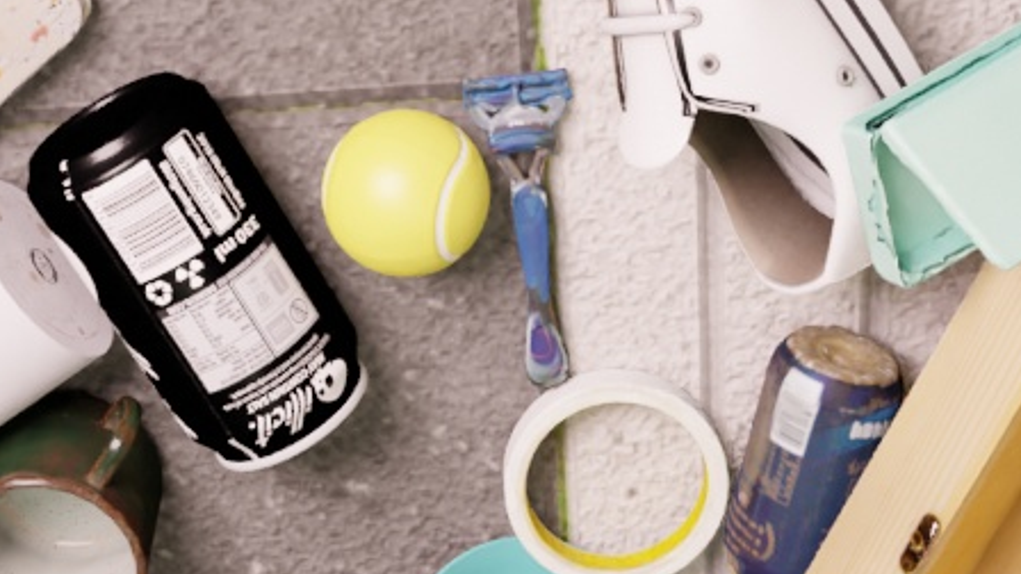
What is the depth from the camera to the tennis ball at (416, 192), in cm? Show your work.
Edges: (320, 192), (491, 192)
Actual size across the view ≈ 6.7 cm
Size in the image = 491 - 320 = 171 px
Focal length ≈ 2090 px
Depth = focal length × actual size / size in the image = 2090 × 6.7 / 171 = 81.9 cm
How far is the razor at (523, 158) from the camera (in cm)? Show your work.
Edges: (495, 75), (561, 382)
Actual size across the view ≈ 12.7 cm
Size in the image = √((561 - 495)² + (382 - 75)²) = 314 px
Depth = focal length × actual size / size in the image = 2090 × 12.7 / 314 = 84.5 cm
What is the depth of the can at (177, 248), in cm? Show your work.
Edges: (92, 102), (315, 445)
Actual size across the view ≈ 16.0 cm
Size in the image = √((315 - 92)² + (445 - 102)²) = 409 px
Depth = focal length × actual size / size in the image = 2090 × 16.0 / 409 = 81.8 cm
